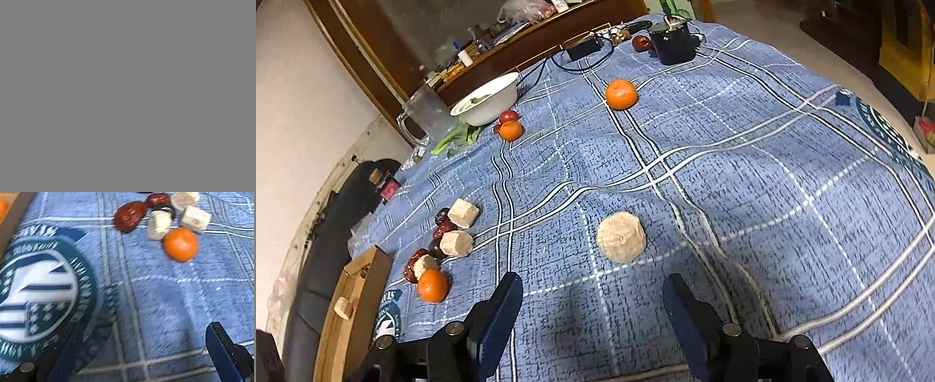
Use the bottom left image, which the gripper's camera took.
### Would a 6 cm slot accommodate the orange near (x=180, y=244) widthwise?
Yes.

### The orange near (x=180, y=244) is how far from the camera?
18.8 cm or so.

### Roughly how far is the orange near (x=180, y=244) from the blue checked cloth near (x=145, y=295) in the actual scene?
It comes to 5.9 cm.

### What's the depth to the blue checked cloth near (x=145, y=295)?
I'd estimate 17.0 cm.

